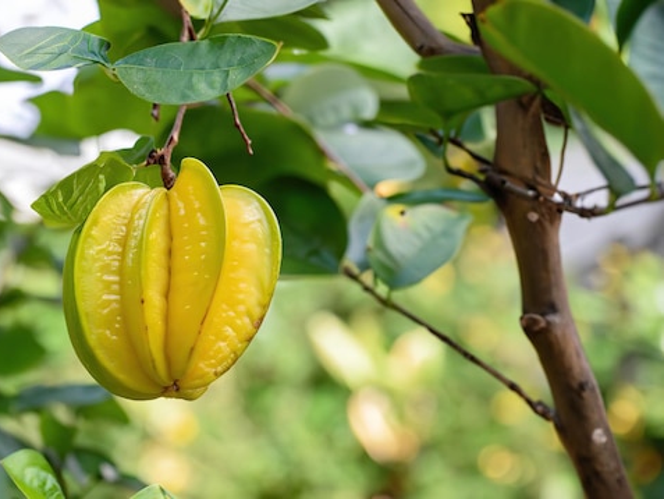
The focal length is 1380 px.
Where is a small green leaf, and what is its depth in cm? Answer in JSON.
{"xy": [194, 68], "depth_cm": 52.5}
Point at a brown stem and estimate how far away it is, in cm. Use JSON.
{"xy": [454, 344], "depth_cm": 69.2}
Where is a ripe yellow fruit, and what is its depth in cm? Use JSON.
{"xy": [169, 283], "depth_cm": 53.8}
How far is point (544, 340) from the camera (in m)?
0.644
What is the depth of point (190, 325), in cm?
53.4
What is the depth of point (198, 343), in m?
0.537
